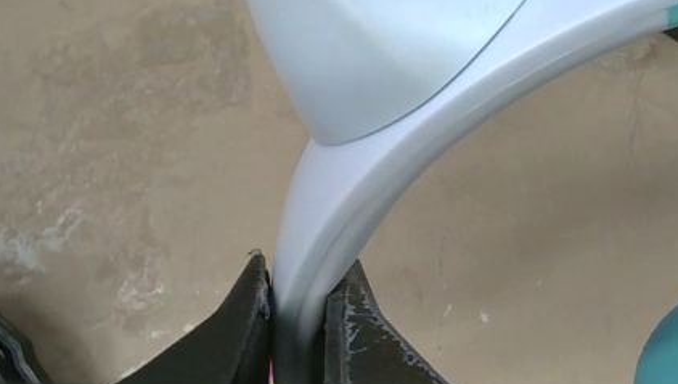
distance from camera to the spot at (x=5, y=211) (cm)	44.0
the spot at (x=177, y=200) camera depth (cm)	43.6
camera-to-spot at (x=265, y=333) distance (cm)	9.8
sensor-to-spot at (x=606, y=375) distance (cm)	40.1
the spot at (x=331, y=346) camera distance (cm)	9.6
